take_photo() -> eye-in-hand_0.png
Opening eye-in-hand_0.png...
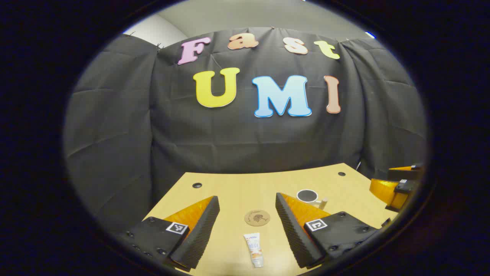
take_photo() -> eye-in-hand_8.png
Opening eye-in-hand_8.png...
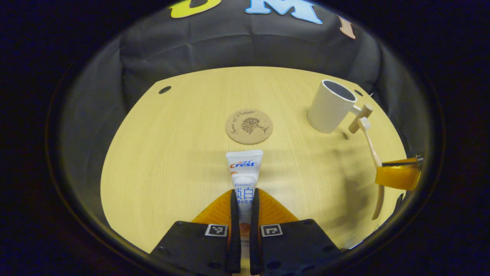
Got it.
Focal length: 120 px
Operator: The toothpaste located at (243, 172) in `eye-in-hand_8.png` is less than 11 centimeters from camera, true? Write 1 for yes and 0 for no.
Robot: 0
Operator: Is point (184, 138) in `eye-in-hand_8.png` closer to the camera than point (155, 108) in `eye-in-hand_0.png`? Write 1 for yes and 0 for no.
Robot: 1
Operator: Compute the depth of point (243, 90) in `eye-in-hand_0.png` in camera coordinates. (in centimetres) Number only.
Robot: 83.7
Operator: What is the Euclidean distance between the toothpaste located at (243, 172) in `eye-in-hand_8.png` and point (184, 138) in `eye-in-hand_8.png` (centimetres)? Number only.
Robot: 16.1
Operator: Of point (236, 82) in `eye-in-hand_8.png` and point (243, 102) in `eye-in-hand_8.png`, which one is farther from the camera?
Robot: point (236, 82) in `eye-in-hand_8.png`
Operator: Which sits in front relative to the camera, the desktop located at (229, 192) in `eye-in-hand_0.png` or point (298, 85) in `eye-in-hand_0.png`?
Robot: desktop located at (229, 192) in `eye-in-hand_0.png`
